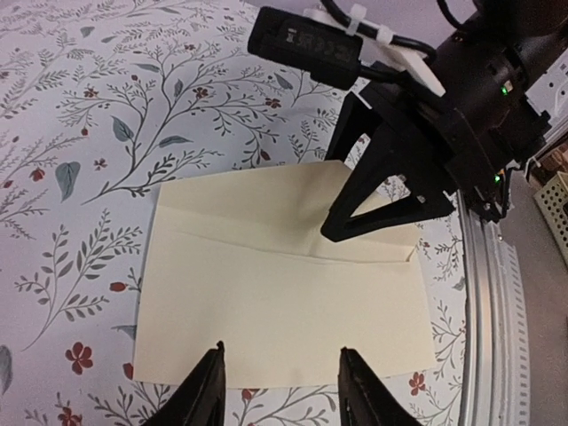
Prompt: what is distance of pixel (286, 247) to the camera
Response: The depth is 21 centimeters.

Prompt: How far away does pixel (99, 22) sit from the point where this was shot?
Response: 28 centimeters, roughly.

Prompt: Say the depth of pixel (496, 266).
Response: Around 30 centimeters.

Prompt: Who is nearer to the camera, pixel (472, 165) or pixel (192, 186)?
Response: I'd say pixel (472, 165).

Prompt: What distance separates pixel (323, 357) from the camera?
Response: About 18 centimeters from the camera.

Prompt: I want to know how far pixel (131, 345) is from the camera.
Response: About 14 centimeters.

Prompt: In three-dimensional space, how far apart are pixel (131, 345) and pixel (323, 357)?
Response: 12 centimeters or so.

